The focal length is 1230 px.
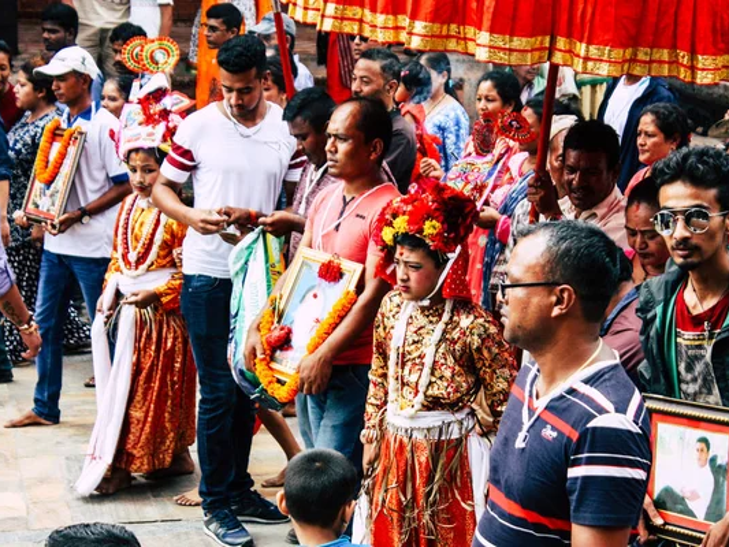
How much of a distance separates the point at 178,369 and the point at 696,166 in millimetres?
3748

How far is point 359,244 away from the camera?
532cm

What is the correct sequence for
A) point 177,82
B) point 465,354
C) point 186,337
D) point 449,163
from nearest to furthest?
point 465,354 → point 186,337 → point 449,163 → point 177,82

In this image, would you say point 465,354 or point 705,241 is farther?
point 465,354

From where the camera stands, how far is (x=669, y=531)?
156 inches

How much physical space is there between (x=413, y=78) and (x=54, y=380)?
11.5 ft

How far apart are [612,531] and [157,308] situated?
4239mm

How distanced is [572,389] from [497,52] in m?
1.46

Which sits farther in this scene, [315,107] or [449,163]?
[449,163]

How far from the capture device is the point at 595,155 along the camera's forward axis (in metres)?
5.67

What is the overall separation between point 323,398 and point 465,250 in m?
1.06

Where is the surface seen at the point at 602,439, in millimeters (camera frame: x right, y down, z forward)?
(601, 420, 3101)

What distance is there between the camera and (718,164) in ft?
13.0

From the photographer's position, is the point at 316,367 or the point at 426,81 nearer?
the point at 316,367

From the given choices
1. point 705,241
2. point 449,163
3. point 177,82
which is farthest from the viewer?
point 177,82

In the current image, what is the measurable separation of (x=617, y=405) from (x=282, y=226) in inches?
114

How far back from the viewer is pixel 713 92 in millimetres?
12061

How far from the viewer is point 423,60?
9787 millimetres

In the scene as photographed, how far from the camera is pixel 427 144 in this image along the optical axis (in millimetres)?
7604

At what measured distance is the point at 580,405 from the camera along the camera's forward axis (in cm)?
316

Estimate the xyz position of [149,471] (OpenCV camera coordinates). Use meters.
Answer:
(-1.21, 1.11, 6.93)

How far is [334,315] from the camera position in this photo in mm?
5216

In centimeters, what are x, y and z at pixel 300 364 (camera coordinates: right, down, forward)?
(-28, 39, 527)
